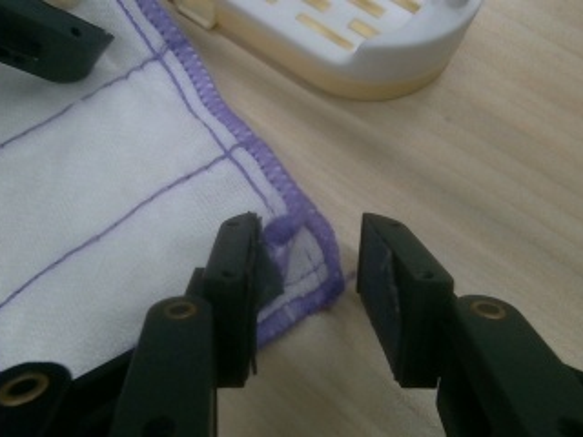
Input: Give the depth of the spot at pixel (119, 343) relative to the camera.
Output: 3.6 inches
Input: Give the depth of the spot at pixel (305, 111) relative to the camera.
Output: 5.4 inches
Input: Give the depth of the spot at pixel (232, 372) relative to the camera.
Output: 2.8 inches
